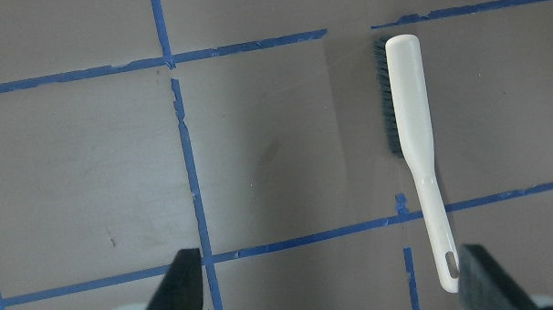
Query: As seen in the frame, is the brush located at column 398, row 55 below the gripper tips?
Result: No.
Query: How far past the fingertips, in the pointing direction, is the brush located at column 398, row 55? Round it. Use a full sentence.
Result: The axial distance from the jaws to the brush located at column 398, row 55 is 12in.
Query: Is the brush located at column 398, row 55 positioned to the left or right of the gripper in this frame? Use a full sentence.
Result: Aligning the TCP with the brush located at column 398, row 55 requires a shift to the right.
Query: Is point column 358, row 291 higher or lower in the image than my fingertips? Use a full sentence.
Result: In the image, point column 358, row 291 appears lower than the fingertips.
